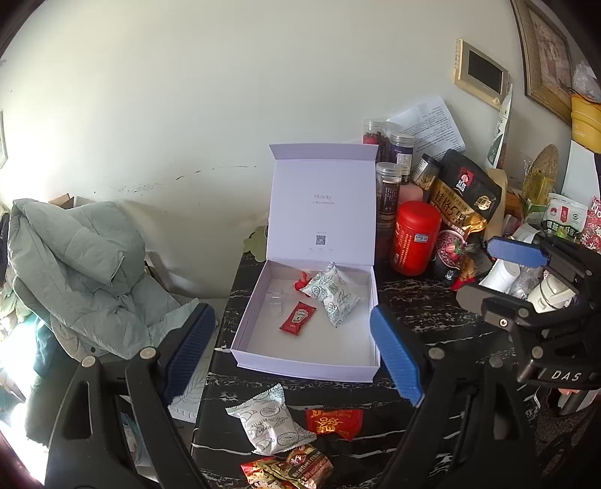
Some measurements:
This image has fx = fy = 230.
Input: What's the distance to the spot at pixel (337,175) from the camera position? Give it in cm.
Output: 47.3
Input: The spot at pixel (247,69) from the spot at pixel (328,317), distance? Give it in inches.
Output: 23.6
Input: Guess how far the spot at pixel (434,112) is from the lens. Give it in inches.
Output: 17.8
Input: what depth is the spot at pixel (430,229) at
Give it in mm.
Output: 412
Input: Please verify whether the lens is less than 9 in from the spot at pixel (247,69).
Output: Nope.
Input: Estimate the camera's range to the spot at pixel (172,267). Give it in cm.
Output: 82.8
